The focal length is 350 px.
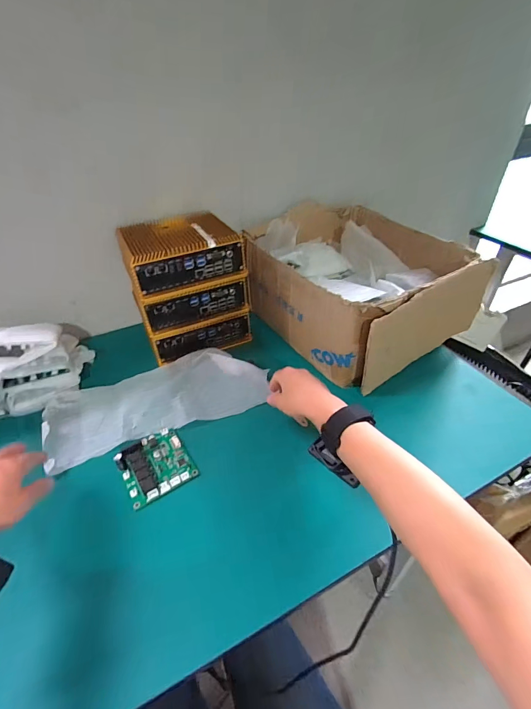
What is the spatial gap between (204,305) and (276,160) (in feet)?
1.43

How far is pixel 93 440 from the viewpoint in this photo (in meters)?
0.52

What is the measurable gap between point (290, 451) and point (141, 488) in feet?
0.65

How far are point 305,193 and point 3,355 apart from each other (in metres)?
0.70

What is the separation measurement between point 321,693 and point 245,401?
1.356 feet

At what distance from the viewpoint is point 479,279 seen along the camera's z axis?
56.9 centimetres

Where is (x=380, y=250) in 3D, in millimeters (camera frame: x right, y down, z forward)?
(247, -222, 744)

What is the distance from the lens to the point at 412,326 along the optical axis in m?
0.53

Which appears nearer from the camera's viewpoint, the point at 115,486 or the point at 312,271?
the point at 115,486

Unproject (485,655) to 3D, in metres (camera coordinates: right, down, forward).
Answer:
(0.145, 0.198, 0.228)

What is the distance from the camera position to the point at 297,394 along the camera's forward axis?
1.403ft

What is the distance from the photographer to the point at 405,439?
56.5cm

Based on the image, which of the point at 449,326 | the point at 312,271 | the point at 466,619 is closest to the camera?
the point at 466,619

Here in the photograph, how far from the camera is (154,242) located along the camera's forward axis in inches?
22.23

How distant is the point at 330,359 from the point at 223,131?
1.965ft

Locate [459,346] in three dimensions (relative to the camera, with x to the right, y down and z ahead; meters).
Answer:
(0.553, -0.023, 0.990)

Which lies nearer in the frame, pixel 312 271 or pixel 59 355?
pixel 59 355

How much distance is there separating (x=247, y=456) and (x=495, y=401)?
0.41m

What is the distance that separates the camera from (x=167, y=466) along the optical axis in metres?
0.48

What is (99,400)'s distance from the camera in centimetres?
58.0

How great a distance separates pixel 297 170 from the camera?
80.8 centimetres

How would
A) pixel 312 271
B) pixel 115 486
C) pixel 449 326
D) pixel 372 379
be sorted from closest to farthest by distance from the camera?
1. pixel 115 486
2. pixel 372 379
3. pixel 449 326
4. pixel 312 271
